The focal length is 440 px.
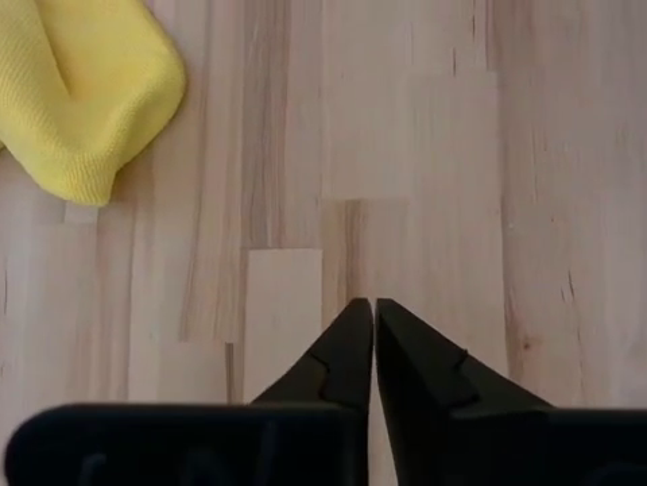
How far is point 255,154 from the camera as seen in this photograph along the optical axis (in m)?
0.249

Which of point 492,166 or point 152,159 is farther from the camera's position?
point 152,159

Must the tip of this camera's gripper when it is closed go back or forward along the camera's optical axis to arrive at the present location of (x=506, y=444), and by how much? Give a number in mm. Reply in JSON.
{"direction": "back", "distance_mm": 69}

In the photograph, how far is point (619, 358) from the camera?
7.92 inches

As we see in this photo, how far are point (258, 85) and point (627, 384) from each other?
0.806 feet

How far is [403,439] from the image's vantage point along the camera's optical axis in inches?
3.08

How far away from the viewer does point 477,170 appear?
0.223 m

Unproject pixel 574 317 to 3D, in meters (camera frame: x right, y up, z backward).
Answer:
(0.122, -0.036, -0.207)

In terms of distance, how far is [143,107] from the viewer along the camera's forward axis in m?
0.236

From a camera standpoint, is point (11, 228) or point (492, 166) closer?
point (492, 166)

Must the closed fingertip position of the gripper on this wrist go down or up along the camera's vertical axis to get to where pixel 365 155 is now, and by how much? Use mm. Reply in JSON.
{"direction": "up", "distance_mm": 67}

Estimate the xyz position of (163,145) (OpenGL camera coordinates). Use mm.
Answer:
(-94, 58, -261)

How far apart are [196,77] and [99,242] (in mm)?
114

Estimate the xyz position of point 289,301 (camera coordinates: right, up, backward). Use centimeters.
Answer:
(-1.8, -3.2, -23.6)

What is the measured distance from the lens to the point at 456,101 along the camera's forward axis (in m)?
0.229

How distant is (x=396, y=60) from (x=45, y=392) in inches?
10.98

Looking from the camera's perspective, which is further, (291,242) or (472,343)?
(291,242)

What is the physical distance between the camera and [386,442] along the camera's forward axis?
0.719 ft

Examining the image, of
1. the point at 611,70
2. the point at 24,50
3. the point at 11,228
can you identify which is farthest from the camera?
the point at 11,228

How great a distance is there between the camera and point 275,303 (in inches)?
9.35

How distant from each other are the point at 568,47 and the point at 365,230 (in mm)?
140

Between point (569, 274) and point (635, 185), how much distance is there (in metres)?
0.054

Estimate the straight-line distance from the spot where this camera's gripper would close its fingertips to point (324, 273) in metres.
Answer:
0.126

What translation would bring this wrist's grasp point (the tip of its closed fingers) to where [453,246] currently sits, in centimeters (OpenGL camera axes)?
(5.3, 1.9, -11.3)

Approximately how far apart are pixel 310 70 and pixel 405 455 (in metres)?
0.218

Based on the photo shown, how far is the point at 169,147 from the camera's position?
10.24 inches

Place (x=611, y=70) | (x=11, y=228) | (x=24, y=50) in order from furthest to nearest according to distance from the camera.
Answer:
(x=11, y=228)
(x=24, y=50)
(x=611, y=70)
